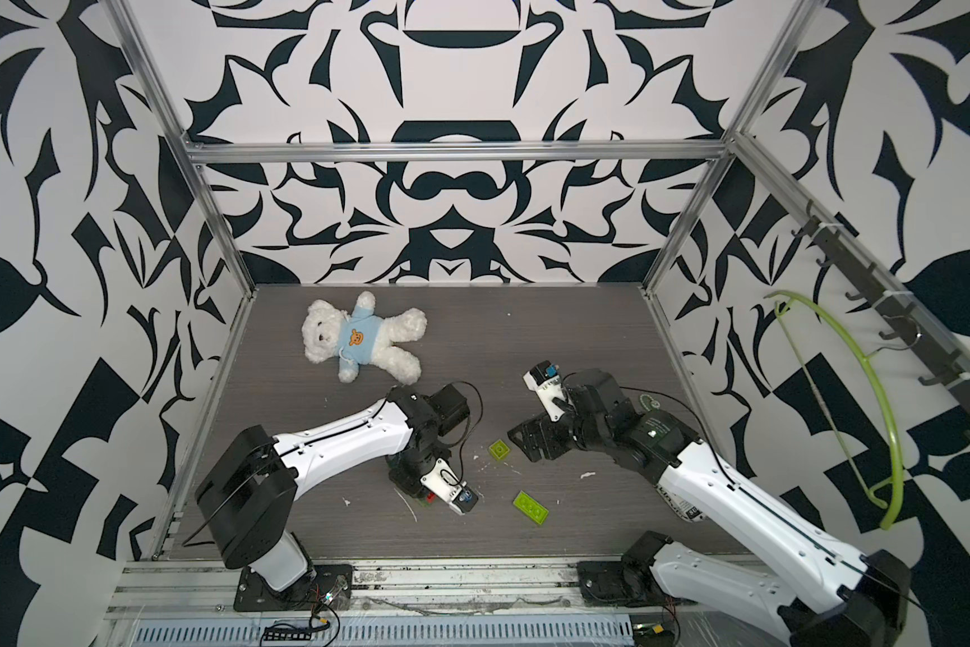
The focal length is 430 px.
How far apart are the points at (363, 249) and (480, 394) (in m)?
0.642
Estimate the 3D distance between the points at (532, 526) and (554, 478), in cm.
10.8
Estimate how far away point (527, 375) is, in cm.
71.4
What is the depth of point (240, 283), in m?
1.223
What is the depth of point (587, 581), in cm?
75.6
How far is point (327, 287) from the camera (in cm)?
124.3
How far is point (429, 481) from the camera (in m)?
0.709
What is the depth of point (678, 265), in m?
1.165
